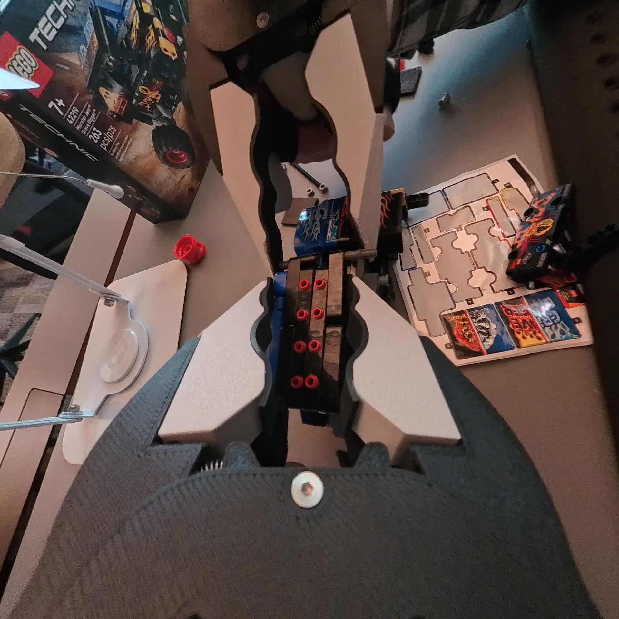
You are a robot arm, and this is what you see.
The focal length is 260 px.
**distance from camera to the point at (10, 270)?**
104.4 in

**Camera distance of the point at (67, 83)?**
9.1 in

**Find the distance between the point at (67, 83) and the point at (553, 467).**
17.9 in

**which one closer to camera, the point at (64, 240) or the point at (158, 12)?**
The point at (158, 12)

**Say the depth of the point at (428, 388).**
2.9 in

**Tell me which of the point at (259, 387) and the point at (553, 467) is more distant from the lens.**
The point at (553, 467)

